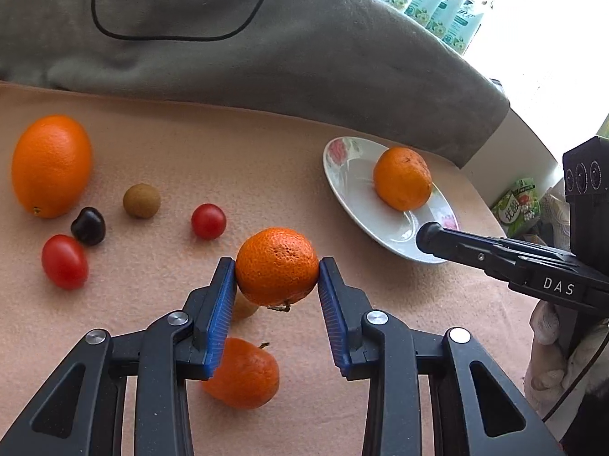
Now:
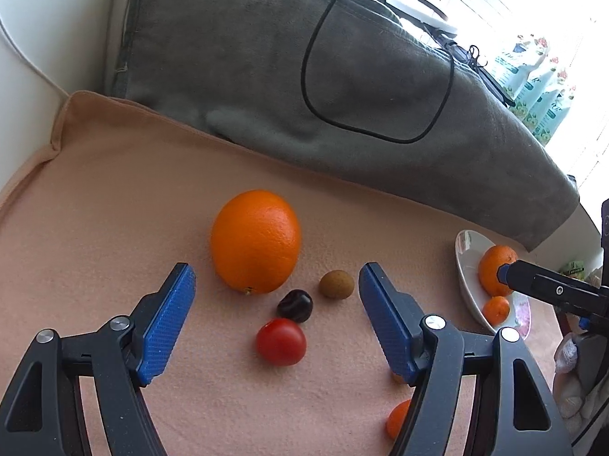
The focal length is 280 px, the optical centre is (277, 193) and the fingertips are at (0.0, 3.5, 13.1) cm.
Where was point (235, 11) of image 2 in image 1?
out of view
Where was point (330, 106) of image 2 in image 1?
[139, 27]
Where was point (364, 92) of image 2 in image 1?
[171, 4]
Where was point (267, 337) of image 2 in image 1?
[45, 255]
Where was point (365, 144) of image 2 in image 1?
[184, 56]
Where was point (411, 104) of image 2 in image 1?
[232, 5]
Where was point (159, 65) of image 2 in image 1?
[6, 41]
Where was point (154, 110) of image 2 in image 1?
[4, 81]
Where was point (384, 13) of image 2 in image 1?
out of view
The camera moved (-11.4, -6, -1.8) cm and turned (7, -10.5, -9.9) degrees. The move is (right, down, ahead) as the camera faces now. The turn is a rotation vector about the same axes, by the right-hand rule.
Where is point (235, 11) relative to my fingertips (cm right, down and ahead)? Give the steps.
Match in image 1: out of view, so can't triangulate
Estimated depth ~ 21.7 cm
Right of the camera ~ -3.9 cm
Down from the camera ~ -16.8 cm
Offset = (right, down, depth) - fingertips = (-3.9, -16.8, 21.7) - (0.0, 3.5, 13.1) = (-3.9, -20.3, 8.6) cm
Would the fingertips close on that exact spot? no
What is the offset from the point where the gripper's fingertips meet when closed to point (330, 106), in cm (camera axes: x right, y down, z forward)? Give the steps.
Match in image 1: (139, 27)
Lens distortion: too large to triangulate
Estimated depth ~ 26.3 cm
Right of the camera ~ 5.2 cm
Down from the camera ~ -8.6 cm
Offset = (right, down, depth) - fingertips = (5.2, -8.6, 26.3) - (0.0, 3.5, 13.1) = (5.2, -12.1, 13.2) cm
Would the fingertips close on that exact spot? no
